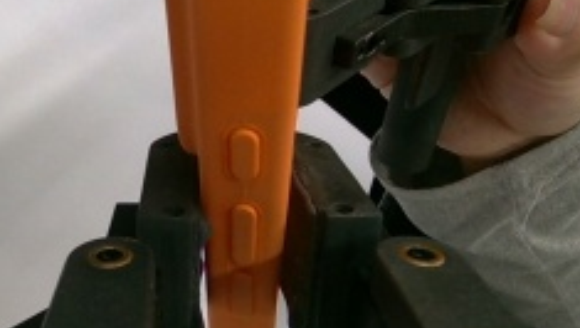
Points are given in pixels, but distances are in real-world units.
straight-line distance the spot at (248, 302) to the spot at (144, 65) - 0.327 meters
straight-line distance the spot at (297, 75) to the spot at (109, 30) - 0.355 meters
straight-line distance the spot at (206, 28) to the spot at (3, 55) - 0.294 meters
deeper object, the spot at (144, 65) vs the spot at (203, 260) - the spot at (144, 65)
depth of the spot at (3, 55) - 0.304 meters
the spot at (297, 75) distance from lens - 0.070 meters
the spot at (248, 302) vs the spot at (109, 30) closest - the spot at (248, 302)
